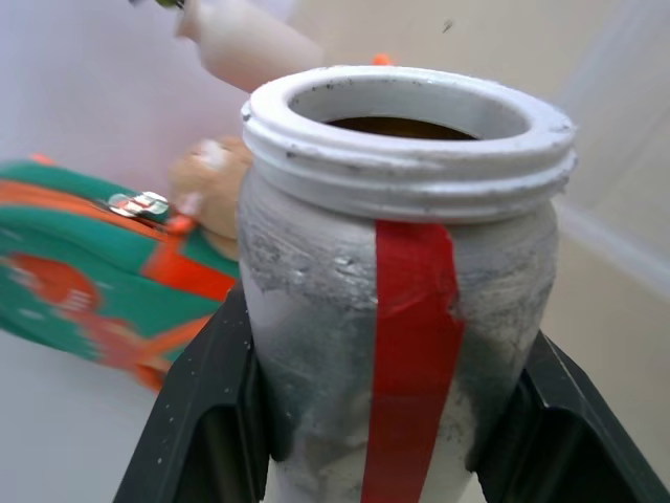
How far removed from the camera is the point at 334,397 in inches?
2.30

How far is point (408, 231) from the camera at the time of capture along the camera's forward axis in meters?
0.053

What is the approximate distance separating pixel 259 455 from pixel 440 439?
29 mm

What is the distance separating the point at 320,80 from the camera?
0.212ft

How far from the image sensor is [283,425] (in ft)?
0.219

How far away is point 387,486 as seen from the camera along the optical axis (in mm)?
67

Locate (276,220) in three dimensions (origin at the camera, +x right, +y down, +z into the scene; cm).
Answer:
(-0.8, -0.4, 5.6)

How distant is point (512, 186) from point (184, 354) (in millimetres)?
54

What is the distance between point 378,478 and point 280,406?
20 mm

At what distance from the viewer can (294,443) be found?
67 mm

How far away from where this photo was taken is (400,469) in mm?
64

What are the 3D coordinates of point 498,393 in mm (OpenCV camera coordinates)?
(24, 21, 61)

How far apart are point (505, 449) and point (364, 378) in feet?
0.094

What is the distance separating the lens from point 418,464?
64 mm

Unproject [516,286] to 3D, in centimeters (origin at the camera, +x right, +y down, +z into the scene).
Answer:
(2.4, 0.5, 5.5)

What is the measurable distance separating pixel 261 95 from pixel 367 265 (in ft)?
0.099

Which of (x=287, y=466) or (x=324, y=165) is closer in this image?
(x=324, y=165)

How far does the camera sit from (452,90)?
0.215ft

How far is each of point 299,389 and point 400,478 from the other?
2.3cm
